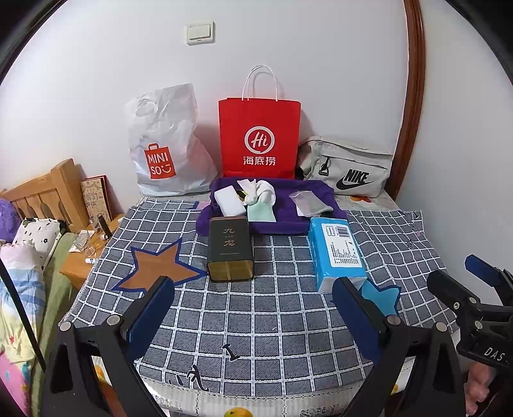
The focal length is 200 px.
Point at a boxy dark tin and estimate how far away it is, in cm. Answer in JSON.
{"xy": [229, 249], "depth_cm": 33.5}
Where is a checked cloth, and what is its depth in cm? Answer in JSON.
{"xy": [273, 321], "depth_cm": 29.4}
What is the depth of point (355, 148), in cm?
54.4
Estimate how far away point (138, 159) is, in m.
0.484
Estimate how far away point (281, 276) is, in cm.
36.6
